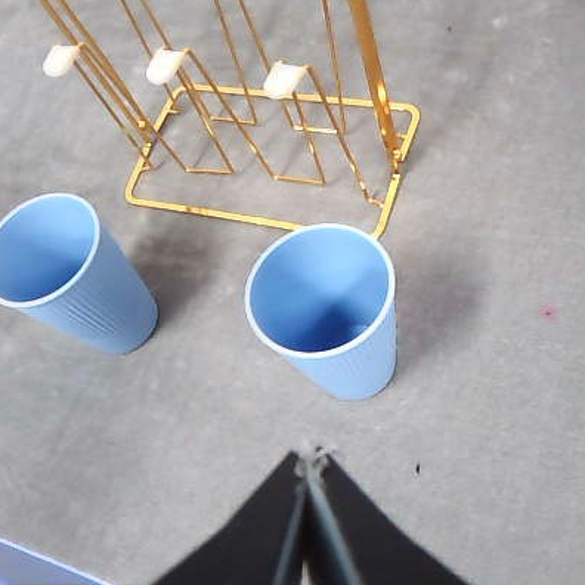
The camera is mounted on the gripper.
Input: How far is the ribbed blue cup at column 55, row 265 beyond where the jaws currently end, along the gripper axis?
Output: That'd be 35.7 cm.
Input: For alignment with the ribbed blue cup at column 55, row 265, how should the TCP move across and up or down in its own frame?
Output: Move 18.4 cm left and 5.2 cm down.
